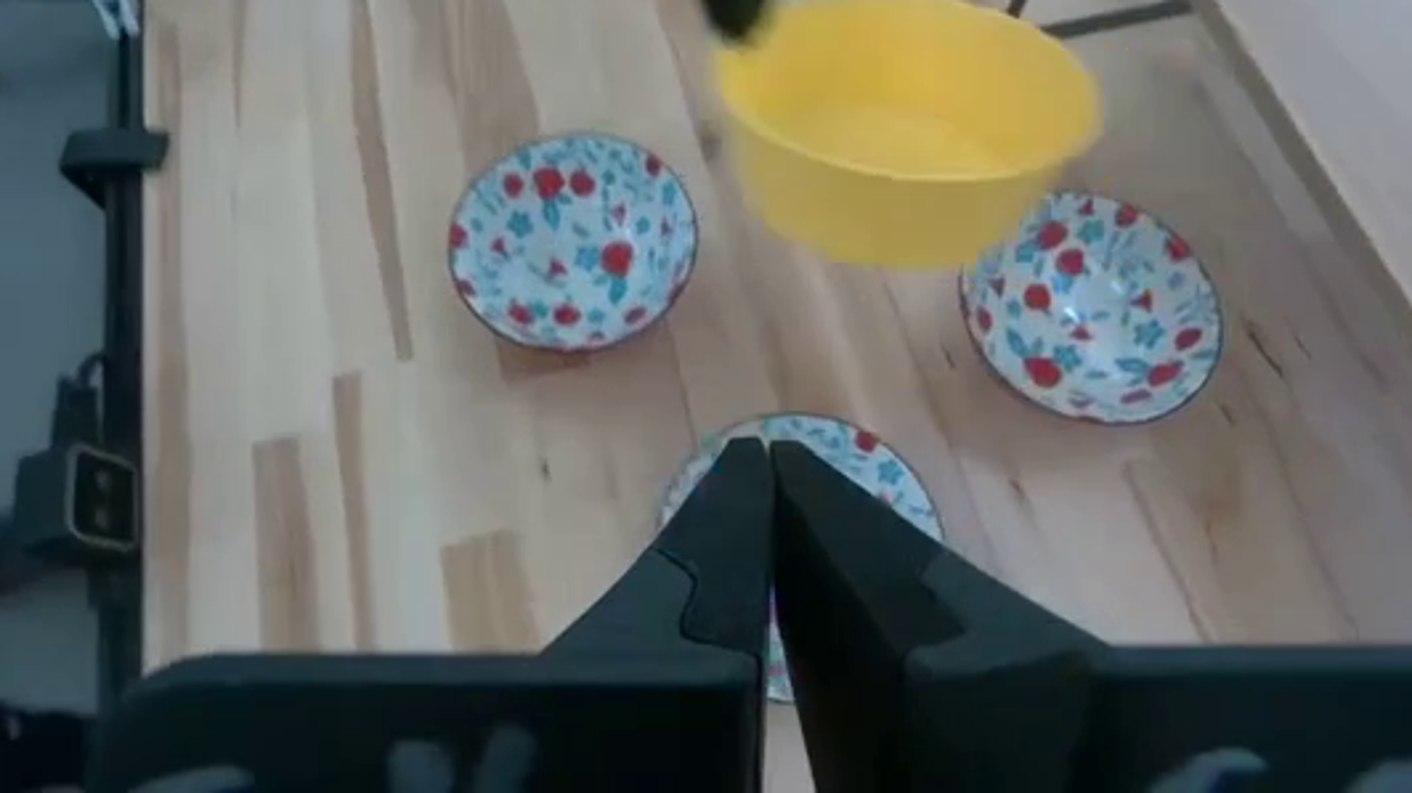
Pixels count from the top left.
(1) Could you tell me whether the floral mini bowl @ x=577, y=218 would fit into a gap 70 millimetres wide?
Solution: no
